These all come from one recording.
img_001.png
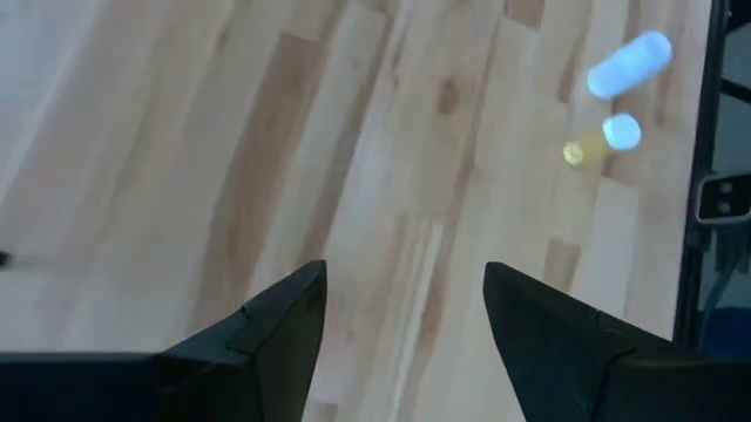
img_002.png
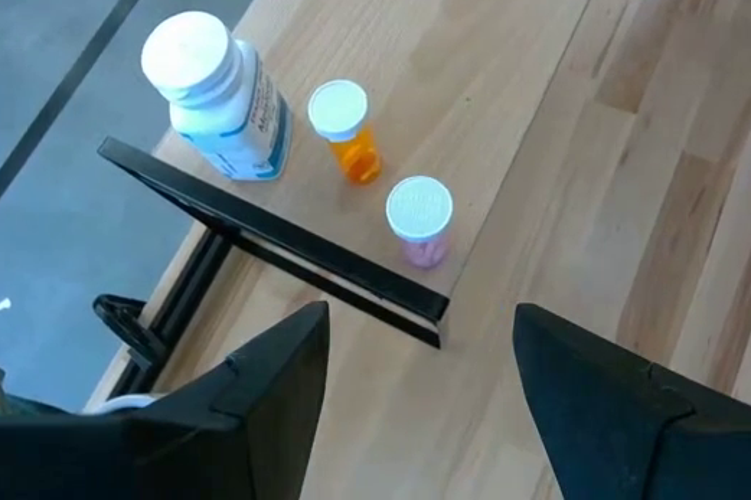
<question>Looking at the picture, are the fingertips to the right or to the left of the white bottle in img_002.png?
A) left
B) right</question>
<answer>B) right</answer>
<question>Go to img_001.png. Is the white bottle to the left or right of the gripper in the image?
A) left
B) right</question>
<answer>B) right</answer>
